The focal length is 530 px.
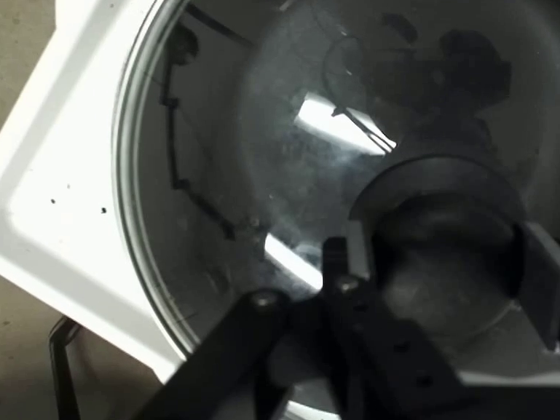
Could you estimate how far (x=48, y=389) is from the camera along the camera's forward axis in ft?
5.127

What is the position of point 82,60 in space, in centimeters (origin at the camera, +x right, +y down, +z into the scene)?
(-11.5, -8.9, 32.9)

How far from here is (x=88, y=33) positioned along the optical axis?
315 mm

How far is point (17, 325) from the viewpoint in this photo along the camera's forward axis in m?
1.493

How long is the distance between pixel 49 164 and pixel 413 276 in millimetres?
291

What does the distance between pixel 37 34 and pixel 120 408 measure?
0.996 meters

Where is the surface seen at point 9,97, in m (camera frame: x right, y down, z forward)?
(-0.580, -0.246, 1.233)

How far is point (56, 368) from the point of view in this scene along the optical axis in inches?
54.98

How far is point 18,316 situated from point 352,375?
1.554m

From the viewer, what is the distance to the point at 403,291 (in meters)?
0.154

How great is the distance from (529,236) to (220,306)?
6.75 inches

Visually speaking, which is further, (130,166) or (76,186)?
(76,186)

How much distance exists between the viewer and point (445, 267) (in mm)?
150

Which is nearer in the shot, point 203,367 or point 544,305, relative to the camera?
point 203,367

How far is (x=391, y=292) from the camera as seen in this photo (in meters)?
0.154

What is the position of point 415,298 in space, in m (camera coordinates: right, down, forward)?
(0.040, 0.026, 0.154)

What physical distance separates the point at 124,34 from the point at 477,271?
0.843 feet

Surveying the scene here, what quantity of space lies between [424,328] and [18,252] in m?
0.319

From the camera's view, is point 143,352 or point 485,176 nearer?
point 485,176

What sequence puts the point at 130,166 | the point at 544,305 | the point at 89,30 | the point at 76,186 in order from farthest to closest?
the point at 76,186 → the point at 89,30 → the point at 130,166 → the point at 544,305

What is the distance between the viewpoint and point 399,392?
3.33 inches

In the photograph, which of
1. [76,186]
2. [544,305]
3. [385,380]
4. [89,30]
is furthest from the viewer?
[76,186]

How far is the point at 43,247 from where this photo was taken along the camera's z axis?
395 mm
